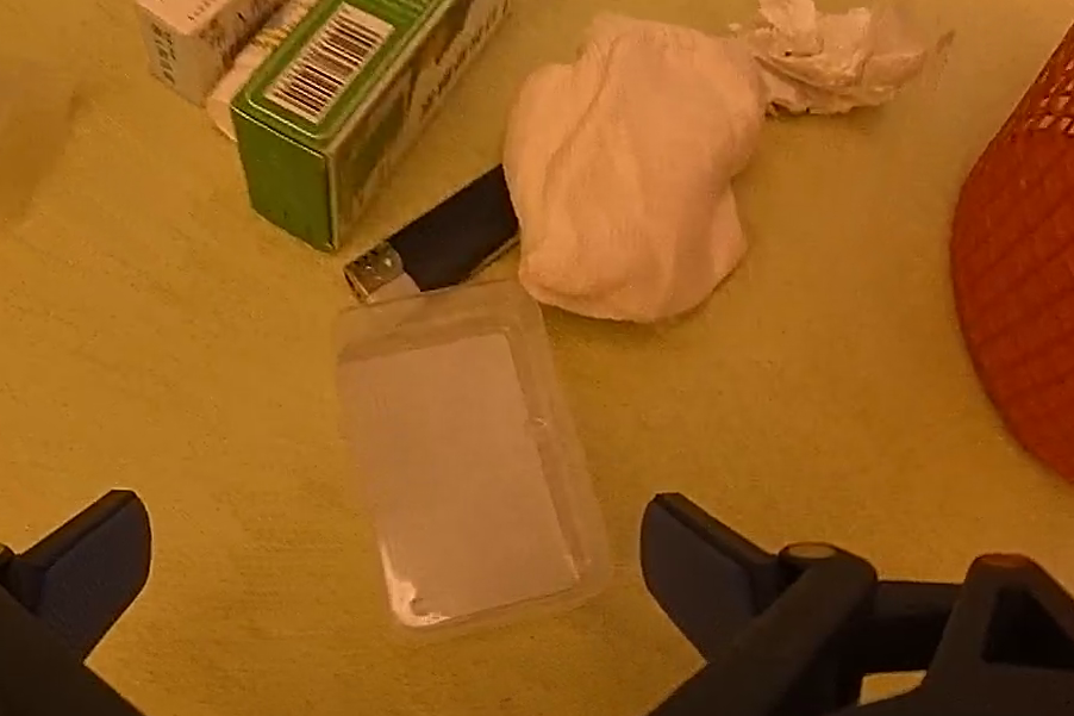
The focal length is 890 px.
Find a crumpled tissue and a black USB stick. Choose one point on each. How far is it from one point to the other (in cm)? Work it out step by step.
Crumpled tissue: pixel (832, 47), depth ≈ 25.0 cm
Black USB stick: pixel (439, 249), depth ≈ 25.0 cm
Offset across the image ≈ 14.3 cm
Depth offset = 25.0 − 25.0 = 0.0 cm
Distance = √(offset across the image² + depth offset²) = √(14.3² + 0.0²) = 14.3 cm
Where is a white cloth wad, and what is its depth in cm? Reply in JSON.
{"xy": [630, 181], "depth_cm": 22.2}
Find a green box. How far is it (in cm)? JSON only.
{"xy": [386, 56], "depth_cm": 21.9}
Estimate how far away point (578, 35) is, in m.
0.295
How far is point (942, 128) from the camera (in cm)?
28.4
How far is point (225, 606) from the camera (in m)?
0.222
